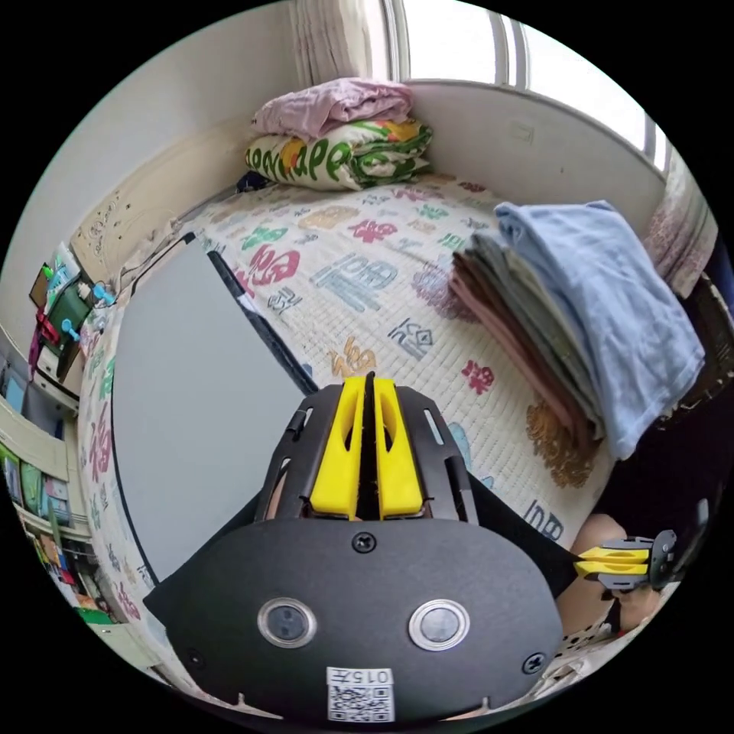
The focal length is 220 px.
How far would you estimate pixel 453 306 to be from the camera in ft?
1.412

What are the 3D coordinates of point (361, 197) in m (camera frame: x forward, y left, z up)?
(0.789, 0.034, 0.811)

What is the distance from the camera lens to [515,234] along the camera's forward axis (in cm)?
27.3

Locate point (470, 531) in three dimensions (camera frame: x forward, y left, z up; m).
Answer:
(0.047, -0.029, -0.044)

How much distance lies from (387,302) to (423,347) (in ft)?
0.438

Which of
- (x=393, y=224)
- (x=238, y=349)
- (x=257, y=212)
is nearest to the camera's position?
(x=238, y=349)

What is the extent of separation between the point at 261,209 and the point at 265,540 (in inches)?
52.92

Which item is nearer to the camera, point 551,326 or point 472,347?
point 551,326

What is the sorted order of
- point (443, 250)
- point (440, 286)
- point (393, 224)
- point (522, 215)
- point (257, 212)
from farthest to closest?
point (257, 212) → point (393, 224) → point (443, 250) → point (440, 286) → point (522, 215)

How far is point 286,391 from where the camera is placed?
1.141 ft

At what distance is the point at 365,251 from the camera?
543 millimetres

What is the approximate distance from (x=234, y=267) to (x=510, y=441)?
0.858m

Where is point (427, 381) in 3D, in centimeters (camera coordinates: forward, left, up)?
(35.9, -10.1, -1.2)

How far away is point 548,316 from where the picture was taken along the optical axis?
0.287m

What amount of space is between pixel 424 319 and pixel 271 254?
52.4 centimetres

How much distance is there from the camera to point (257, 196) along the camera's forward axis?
1.003 metres

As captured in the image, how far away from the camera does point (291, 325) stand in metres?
0.425

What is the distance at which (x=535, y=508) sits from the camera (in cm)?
24.8

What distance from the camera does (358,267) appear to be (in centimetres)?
50.8

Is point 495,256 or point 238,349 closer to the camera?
point 495,256

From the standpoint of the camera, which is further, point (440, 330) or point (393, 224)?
point (393, 224)

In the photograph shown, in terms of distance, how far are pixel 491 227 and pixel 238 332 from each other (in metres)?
0.920

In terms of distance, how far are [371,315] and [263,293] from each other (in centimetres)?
28.8
